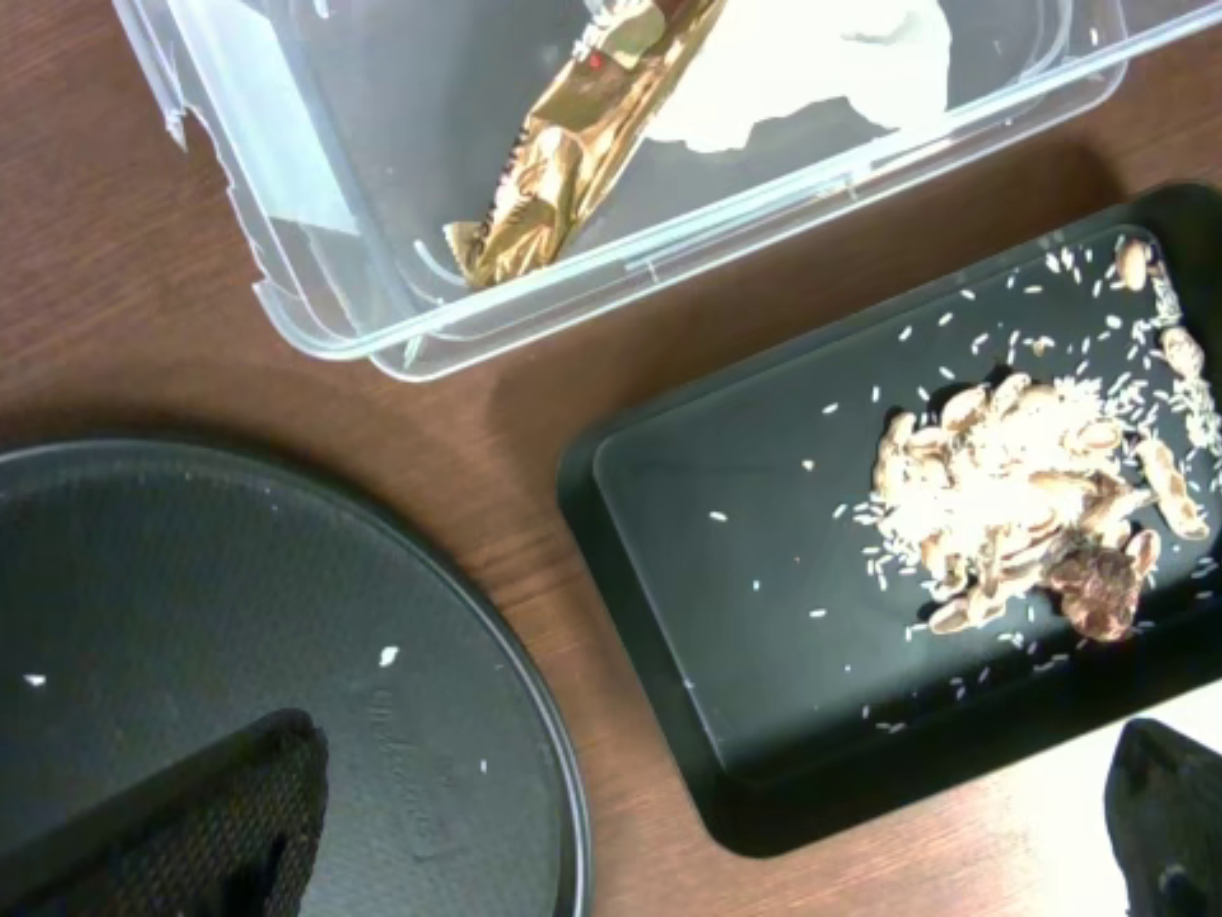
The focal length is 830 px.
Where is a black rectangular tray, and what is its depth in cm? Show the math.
Pixel: (782, 686)
Opposite edges: (879, 307), (1053, 742)
Span in the image = √((1053 − 879)² + (742 − 307)²) = 469 px
Actual span ≈ 18.8 cm
Distance from the camera = focal length × actual span / span in the image = 830 × 18.8 / 469 = 33.3 cm
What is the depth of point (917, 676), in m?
0.355
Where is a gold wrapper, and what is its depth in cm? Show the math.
Pixel: (591, 115)
Opposite edges: (538, 100), (624, 163)
Span in the image = √((624 − 538)² + (163 − 100)²) = 107 px
Actual span ≈ 3.7 cm
Distance from the camera = focal length × actual span / span in the image = 830 × 3.7 / 107 = 28.7 cm
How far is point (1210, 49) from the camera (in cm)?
32.5
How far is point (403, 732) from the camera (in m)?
0.354
